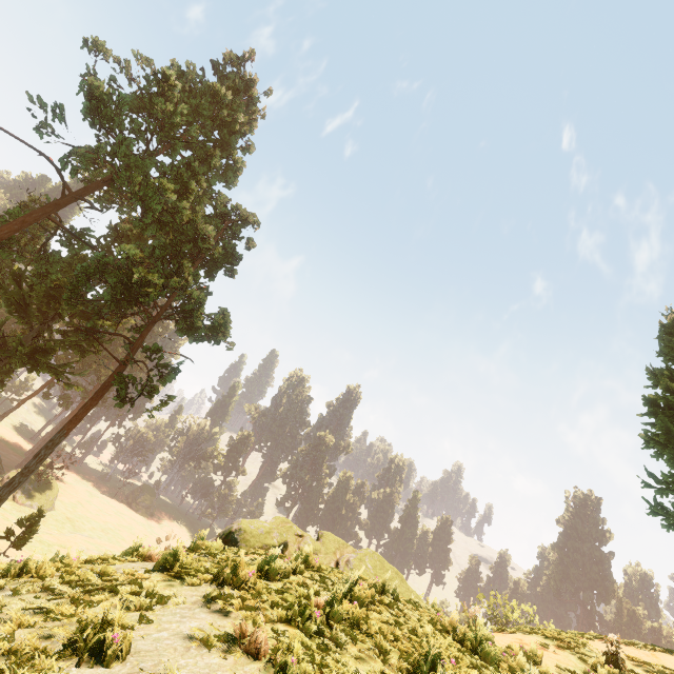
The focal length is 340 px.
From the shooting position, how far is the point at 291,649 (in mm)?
3473

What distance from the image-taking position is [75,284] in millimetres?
22359

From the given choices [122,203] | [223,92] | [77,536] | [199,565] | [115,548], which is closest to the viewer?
[199,565]

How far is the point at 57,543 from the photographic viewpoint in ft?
109

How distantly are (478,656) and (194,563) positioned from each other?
5.46 m

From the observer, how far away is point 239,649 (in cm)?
361

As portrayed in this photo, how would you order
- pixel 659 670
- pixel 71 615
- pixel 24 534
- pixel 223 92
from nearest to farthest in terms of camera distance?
pixel 71 615, pixel 659 670, pixel 24 534, pixel 223 92

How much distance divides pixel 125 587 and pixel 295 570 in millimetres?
3062

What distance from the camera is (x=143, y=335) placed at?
2475cm

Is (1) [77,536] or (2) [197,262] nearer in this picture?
(2) [197,262]

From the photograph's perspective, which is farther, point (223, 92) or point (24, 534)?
point (223, 92)

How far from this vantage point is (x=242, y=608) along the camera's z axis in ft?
15.2

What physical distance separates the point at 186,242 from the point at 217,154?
805 cm

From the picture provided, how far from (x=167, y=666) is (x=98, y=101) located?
29462mm

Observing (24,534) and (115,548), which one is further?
(115,548)

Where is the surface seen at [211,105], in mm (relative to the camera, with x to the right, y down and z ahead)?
(-11057, -20310, 29609)

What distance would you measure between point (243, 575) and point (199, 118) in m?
33.4

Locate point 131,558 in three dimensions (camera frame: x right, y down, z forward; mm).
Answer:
(-4152, 4471, 6797)

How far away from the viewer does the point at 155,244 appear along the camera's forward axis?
2516 centimetres

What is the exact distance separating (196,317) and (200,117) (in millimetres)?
17734

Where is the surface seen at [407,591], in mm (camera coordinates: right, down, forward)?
(2583, 9381, 12430)

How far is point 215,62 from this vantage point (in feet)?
107

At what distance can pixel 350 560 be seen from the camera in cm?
1182
